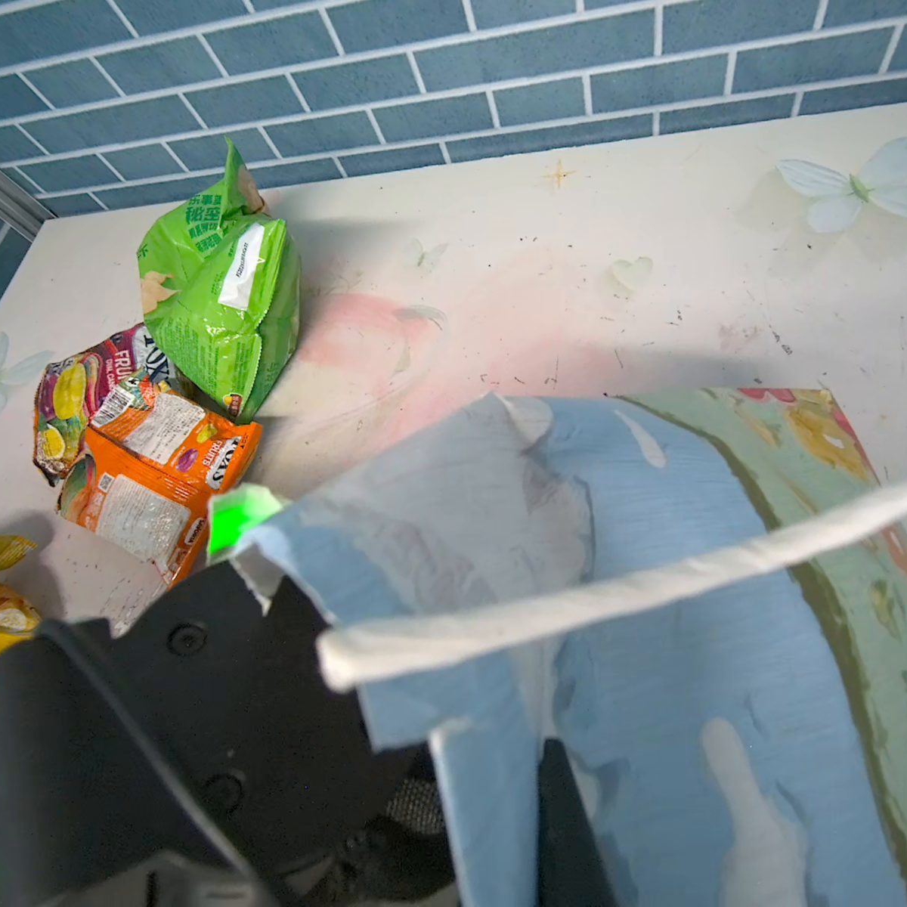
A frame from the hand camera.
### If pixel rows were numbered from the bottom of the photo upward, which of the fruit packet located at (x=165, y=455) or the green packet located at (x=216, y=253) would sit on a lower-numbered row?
The fruit packet.

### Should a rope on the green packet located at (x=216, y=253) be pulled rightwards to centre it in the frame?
Yes.

